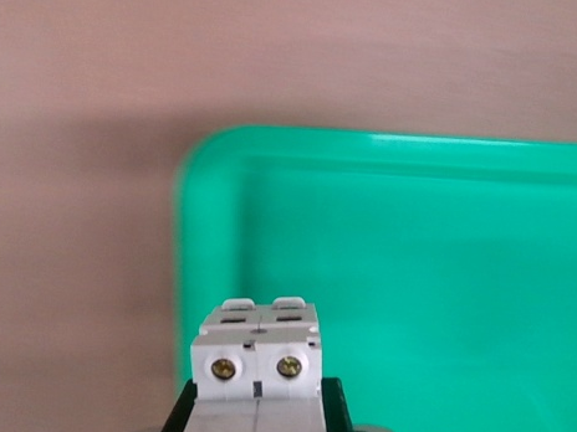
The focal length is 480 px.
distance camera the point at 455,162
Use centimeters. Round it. 24 cm
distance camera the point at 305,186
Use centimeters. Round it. 26 cm
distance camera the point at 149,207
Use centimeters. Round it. 27 cm
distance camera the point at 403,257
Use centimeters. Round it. 27 cm
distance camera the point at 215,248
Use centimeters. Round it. 26 cm
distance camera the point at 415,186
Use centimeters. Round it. 26 cm
